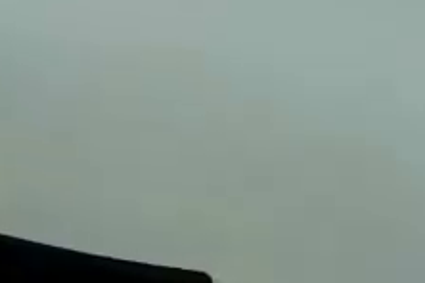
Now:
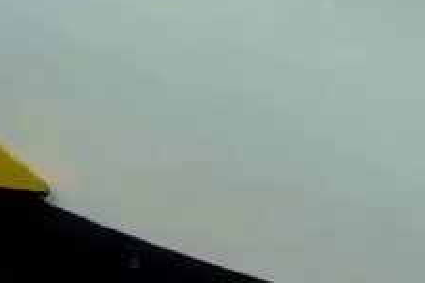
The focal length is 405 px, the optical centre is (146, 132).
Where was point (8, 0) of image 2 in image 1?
out of view
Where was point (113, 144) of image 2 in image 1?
[5, 158]
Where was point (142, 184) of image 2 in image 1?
[33, 191]
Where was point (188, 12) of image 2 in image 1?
[55, 24]
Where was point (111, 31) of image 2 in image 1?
out of view
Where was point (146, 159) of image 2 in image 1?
[33, 167]
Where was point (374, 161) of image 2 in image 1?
[246, 132]
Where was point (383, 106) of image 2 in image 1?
[249, 76]
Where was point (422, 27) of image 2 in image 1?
out of view
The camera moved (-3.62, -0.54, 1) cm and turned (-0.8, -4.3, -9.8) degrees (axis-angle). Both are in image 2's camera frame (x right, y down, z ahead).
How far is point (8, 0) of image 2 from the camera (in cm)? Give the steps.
In image 1: out of view, so can't triangulate
Depth by eye: about 19.7 cm
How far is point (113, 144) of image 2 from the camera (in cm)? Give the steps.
In image 1: (5, 158)
Lens distortion: too large to triangulate
Depth by eye: about 16.2 cm
